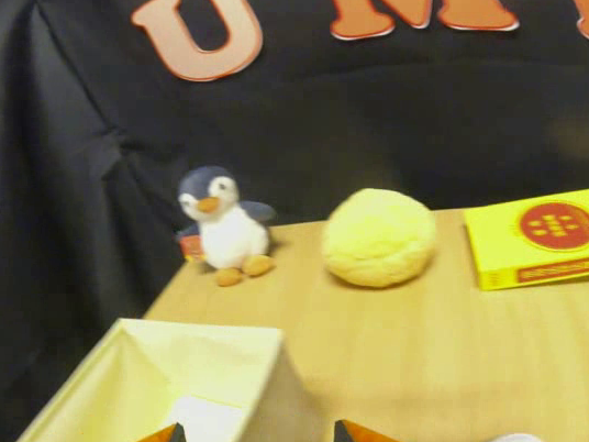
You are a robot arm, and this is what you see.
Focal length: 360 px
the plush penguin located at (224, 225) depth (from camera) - 58.5 centimeters
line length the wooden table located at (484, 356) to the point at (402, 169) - 45.2 centimeters
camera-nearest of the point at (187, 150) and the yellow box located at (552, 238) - the yellow box located at (552, 238)
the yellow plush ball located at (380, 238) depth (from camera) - 45.8 centimeters
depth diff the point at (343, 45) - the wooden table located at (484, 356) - 26.2 centimeters
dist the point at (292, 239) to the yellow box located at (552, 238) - 46.1 centimeters
